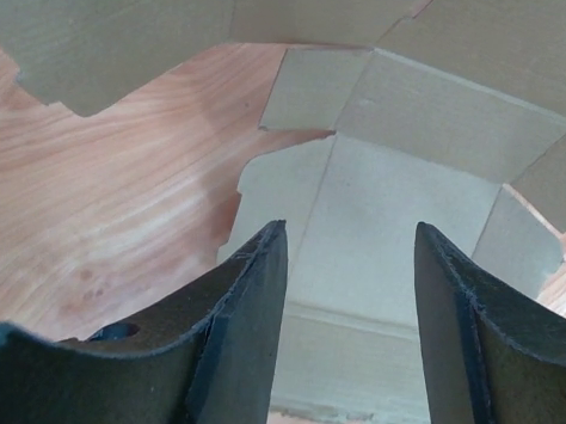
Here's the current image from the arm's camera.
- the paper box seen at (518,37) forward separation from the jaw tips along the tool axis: 6.0 cm
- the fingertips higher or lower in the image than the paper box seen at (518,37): lower
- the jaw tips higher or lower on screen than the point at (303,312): higher
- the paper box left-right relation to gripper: right
